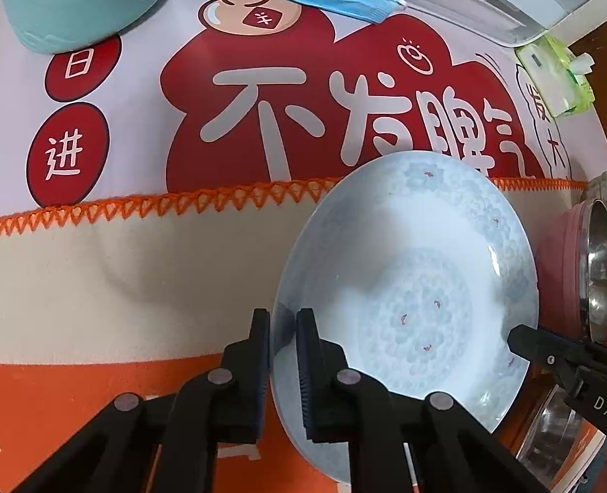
Q1. What's the distance to the spot at (388, 57) from the camera position? Don't use digits.
A1. Eighteen centimetres

Q2. Of the spot at (457, 271) and the spot at (161, 213), which one is farther from the camera?
A2. The spot at (457, 271)

Q3. What depth does the camera see the spot at (484, 76) at? Don't use digits.
A3. Twenty-two centimetres

Q4. the depth at the spot at (25, 312)? Don't use digits.
A4. Ten centimetres

Q5. Find the real distance, not the image one, between the spot at (288, 440) and the spot at (388, 57). Don't use digits.
A5. Twenty-five centimetres

